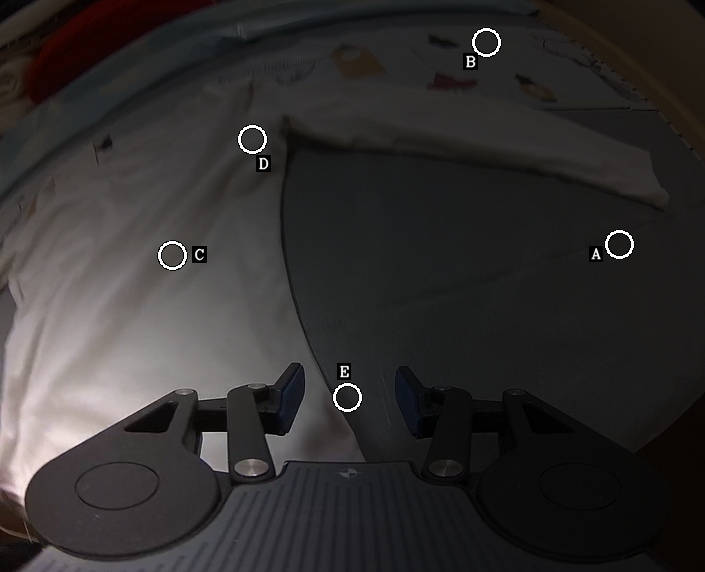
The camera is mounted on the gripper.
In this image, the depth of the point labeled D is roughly 12.2 inches.
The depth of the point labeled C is 10.7 inches.
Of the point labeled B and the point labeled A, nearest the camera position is the point labeled A.
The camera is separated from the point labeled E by 7.9 inches.
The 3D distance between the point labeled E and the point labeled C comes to 8.0 inches.
